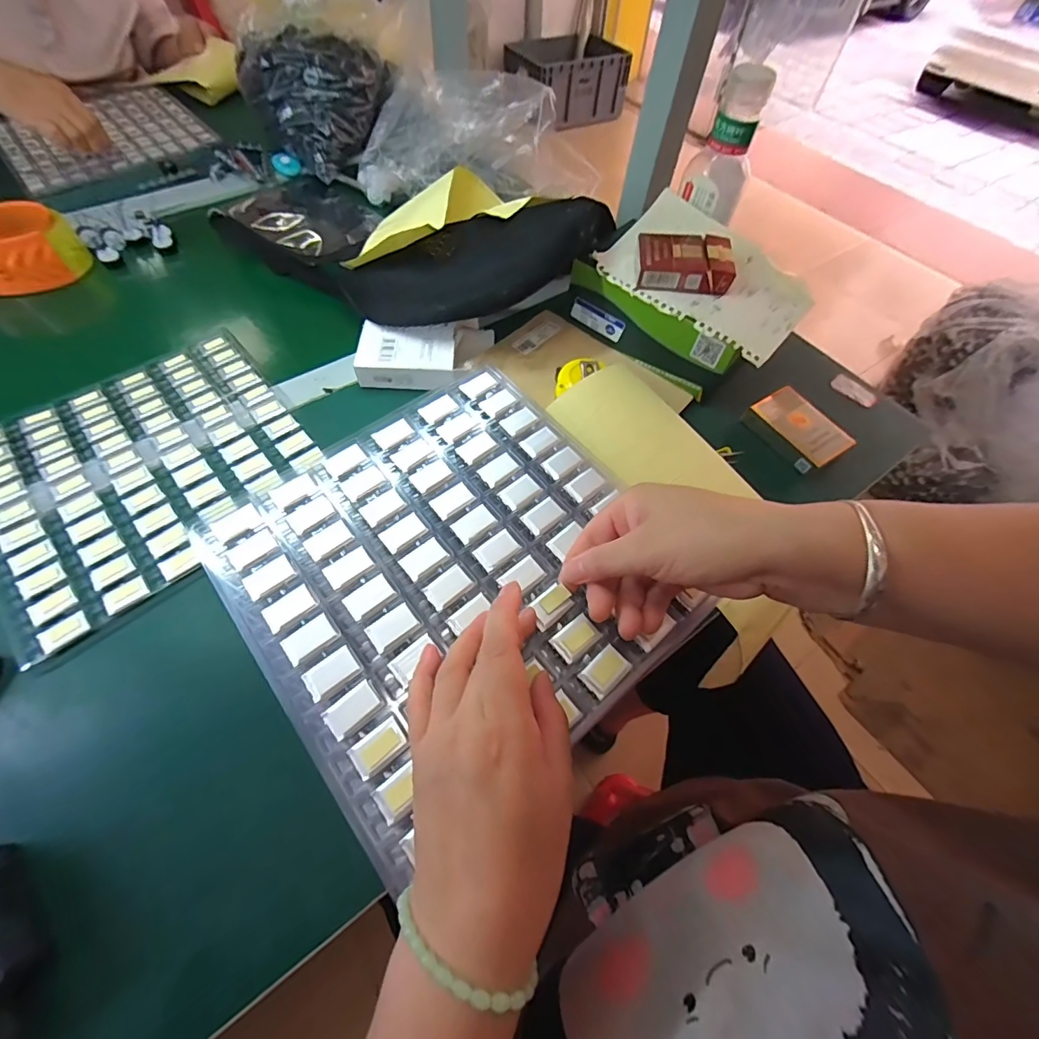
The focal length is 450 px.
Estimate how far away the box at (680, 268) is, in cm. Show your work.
Endpoints: (638, 262), (735, 265)
True size ≈ 9.6 cm
Size in pixels = √((735 - 638)² + (265 - 262)²) = 97 px
Depth = focal length × true size / size in pixels = 450 × 9.6 / 97 = 44.5 cm
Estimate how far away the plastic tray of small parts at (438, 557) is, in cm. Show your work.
Endpoints: (292, 727), (599, 465)
True size ≈ 27.7 cm
Size in pixels = √((599 - 292)² + (727 - 465)²) = 404 px
Depth = focal length × true size / size in pixels = 450 × 27.7 / 404 = 30.9 cm
